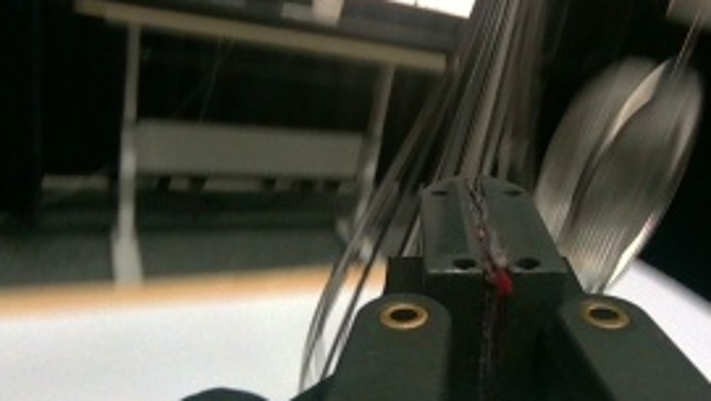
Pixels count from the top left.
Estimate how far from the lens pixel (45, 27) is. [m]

1.83

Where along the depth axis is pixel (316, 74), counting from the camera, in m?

1.98

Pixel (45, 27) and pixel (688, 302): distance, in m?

1.90

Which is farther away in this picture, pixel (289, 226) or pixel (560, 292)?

pixel (289, 226)

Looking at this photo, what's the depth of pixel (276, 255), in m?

1.96

